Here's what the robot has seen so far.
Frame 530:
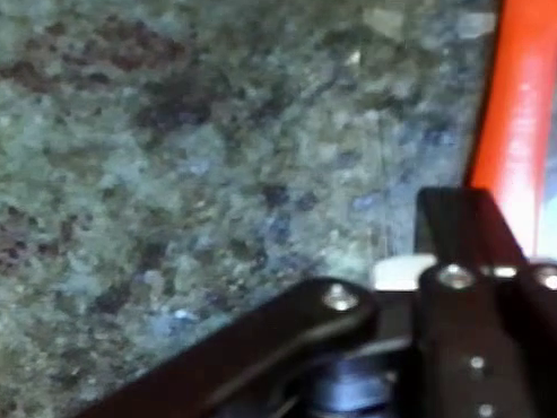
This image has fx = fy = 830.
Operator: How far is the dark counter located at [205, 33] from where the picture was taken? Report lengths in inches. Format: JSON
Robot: {"value_in": 6.8}
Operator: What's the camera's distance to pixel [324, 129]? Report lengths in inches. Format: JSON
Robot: {"value_in": 7.3}
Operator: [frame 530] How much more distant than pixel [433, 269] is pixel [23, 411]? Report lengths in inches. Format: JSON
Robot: {"value_in": 4.6}
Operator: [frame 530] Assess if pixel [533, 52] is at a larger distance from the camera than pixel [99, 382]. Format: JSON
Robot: {"value": false}
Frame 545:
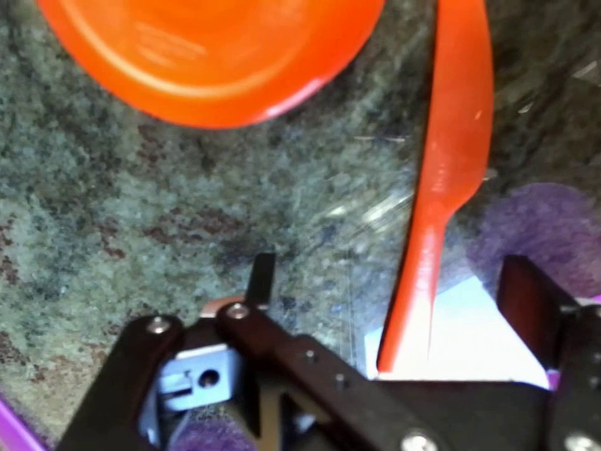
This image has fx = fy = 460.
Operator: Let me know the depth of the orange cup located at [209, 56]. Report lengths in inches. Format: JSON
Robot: {"value_in": 2.9}
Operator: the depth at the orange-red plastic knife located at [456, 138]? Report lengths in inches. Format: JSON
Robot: {"value_in": 6.4}
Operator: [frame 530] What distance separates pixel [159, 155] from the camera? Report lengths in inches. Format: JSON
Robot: {"value_in": 7.6}
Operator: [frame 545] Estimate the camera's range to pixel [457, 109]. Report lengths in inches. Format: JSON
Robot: {"value_in": 6.2}
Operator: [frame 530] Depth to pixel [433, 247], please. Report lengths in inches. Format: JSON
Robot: {"value_in": 5.7}
